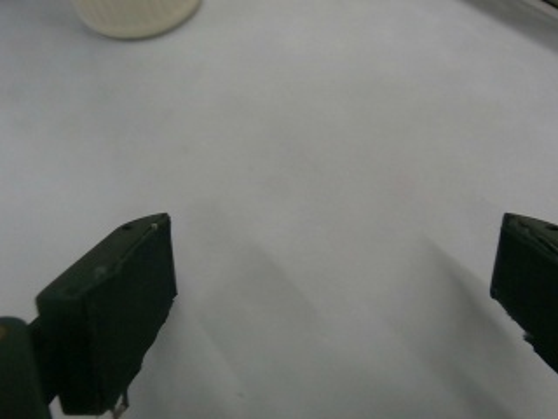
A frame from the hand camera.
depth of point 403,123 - 13 cm
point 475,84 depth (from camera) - 13 cm
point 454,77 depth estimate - 13 cm
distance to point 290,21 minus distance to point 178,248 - 5 cm
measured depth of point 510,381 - 9 cm
